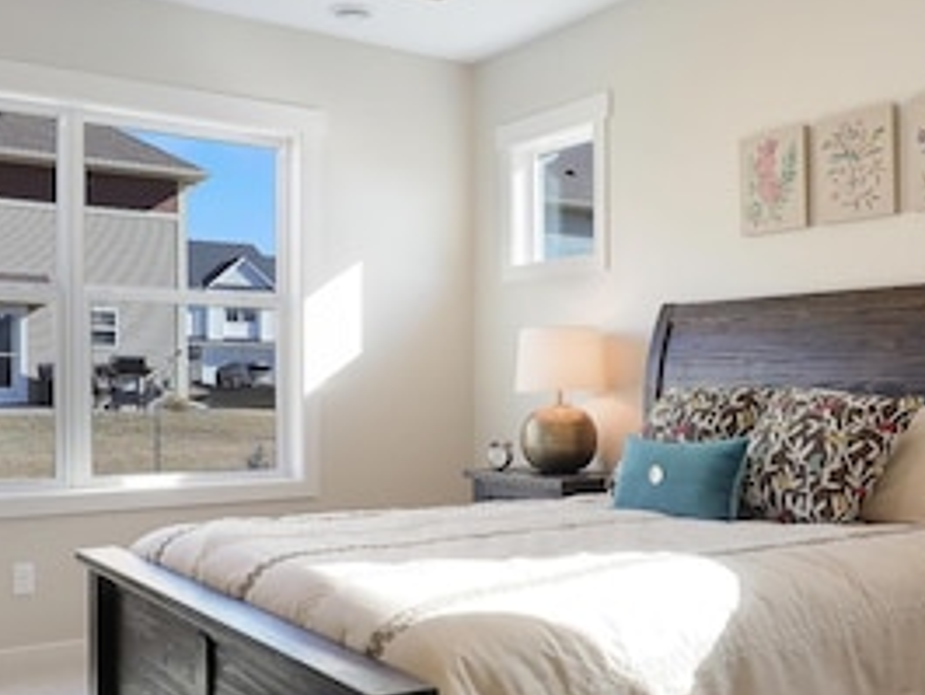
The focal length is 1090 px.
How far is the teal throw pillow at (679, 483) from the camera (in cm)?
327.7
